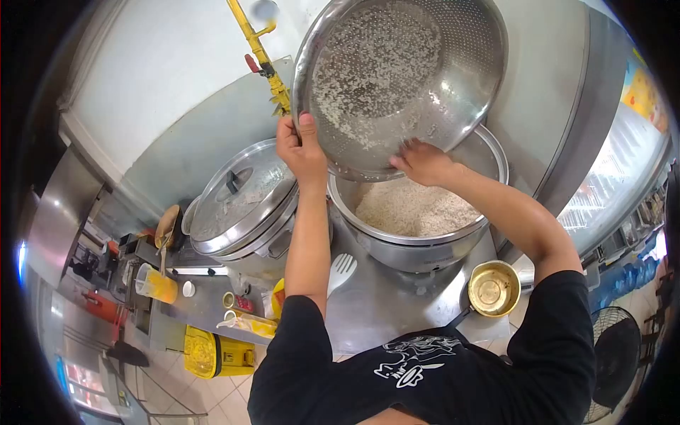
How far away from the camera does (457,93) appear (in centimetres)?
44.2

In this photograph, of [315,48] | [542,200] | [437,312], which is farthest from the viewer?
[437,312]

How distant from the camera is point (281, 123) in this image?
282 millimetres

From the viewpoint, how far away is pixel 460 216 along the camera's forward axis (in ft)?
1.822

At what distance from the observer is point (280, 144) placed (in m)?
0.292

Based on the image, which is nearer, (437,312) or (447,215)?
(447,215)

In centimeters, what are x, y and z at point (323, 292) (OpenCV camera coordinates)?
(-5.5, 14.3, 41.7)

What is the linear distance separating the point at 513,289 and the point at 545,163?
1.470 ft

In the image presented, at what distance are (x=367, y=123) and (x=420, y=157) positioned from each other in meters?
0.183

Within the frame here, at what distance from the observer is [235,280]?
33.93 inches

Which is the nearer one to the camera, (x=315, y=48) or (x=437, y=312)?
(x=315, y=48)

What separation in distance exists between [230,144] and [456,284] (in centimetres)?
107.0

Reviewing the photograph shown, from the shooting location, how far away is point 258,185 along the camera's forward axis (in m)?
0.523

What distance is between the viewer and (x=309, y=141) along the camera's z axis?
28.2 cm

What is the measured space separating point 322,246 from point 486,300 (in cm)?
62.7

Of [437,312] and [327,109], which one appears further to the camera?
[437,312]

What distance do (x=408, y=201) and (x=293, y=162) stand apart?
0.365 m

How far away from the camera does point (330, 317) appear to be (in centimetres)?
73.3

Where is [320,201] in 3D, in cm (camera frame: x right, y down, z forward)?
(-5.0, -3.2, 34.9)

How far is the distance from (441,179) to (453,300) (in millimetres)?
505

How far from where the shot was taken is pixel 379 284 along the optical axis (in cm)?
79.5

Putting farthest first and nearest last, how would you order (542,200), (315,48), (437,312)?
1. (437,312)
2. (542,200)
3. (315,48)

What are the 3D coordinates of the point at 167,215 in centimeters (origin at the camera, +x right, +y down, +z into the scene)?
(-129.2, -3.8, 112.6)
